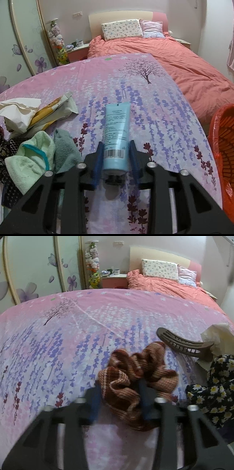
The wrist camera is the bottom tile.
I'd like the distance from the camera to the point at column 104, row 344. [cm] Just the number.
17.0
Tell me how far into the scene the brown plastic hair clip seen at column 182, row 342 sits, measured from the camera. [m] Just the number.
0.154
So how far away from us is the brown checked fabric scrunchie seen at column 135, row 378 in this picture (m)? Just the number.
0.111
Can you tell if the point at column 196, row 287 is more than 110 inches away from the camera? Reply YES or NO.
NO
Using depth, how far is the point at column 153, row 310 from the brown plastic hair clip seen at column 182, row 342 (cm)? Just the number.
12.1
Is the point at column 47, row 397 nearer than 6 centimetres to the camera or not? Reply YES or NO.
NO
